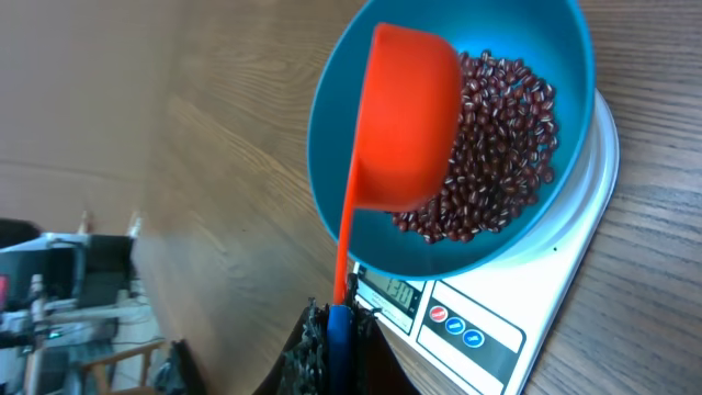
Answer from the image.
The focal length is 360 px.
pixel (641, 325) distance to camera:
18.7 centimeters.
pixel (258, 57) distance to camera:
52.8 centimeters.
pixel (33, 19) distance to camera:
65.5 centimeters.
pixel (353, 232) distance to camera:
22.4 centimeters.
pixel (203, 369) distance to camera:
54.6 centimeters.
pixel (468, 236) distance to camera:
21.1 centimeters.
